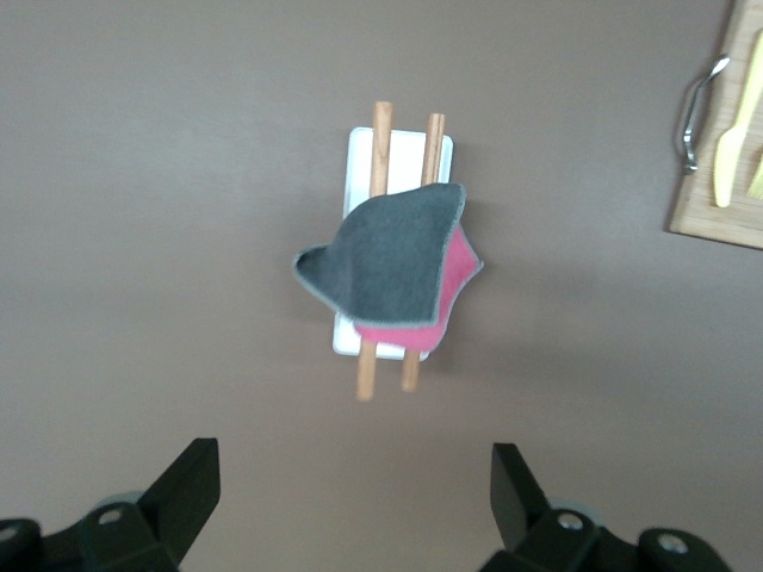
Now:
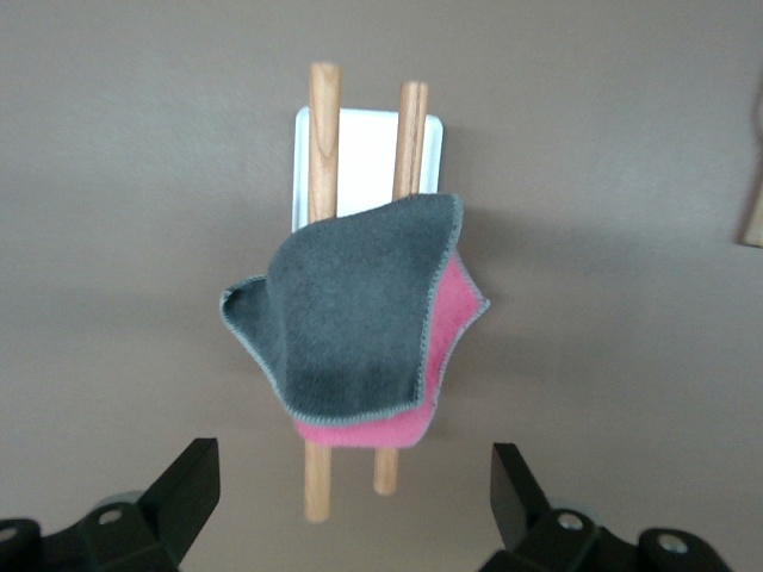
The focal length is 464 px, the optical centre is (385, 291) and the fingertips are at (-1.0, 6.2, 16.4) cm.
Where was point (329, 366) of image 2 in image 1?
[380, 288]
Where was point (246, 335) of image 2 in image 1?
[312, 283]
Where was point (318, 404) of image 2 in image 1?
[372, 313]
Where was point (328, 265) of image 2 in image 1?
[382, 223]
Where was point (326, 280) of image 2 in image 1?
[380, 232]
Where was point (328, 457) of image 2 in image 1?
[375, 351]
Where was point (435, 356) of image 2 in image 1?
[445, 297]
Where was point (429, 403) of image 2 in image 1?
[440, 326]
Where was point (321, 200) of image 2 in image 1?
[379, 184]
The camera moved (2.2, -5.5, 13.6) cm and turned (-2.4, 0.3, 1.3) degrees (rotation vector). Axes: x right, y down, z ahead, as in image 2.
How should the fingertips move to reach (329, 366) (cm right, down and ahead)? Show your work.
Same point in image 1: (380, 288)
Lens distortion: small
With the camera's turn undone = (380, 288) rotated by (2.4, -0.3, -1.3) degrees = (377, 269)
Disparity in y = 269 - 366 = -97 px
Pixels from centre = 269 - 291 = -22 px
Depth = (focal length × move down - pixels from centre × move ahead) / disparity = (464 × (-5.5) - (-22) × 13.6) / (-97) = (-2552 - (-299.2)) / (-97) = -2252.8 / (-97) = 23.2 cm
Right of the camera = (x - centre x) × depth / focal length = (329 - 385) × 23.2 / 464 = -2.8 cm
Down from the camera = (y - centre y) × depth / focal length = (366 - 291) × 23.2 / 464 = 3.8 cm
Offset = (right, down, depth) - fingertips = (-2.8, 3.8, 23.2) - (-1.0, 6.2, 16.4) = (-1.8, -2.4, 6.8) cm
Between the fingers? no
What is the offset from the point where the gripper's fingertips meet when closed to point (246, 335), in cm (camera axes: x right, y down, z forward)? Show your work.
Same point in image 1: (312, 283)
Lens distortion: small
With the camera's turn undone = (312, 283) rotated by (2.4, -0.3, -1.3) degrees = (309, 265)
Disparity in y = 265 - 335 = -70 px
Pixels from centre = 265 - 291 = -26 px
Depth = (focal length × move down - pixels from centre × move ahead) / disparity = (464 × (-5.5) - (-26) × 13.6) / (-70) = (-2552 - (-353.6)) / (-70) = -2198.4 / (-70) = 31.4 cm
Right of the camera = (x - centre x) × depth / focal length = (246 - 385) × 31.4 / 464 = -9.4 cm
Down from the camera = (y - centre y) × depth / focal length = (335 - 291) × 31.4 / 464 = 3.0 cm
Offset = (right, down, depth) - fingertips = (-9.4, 3.0, 31.4) - (-1.0, 6.2, 16.4) = (-8.4, -3.2, 15.0) cm
Between the fingers? no
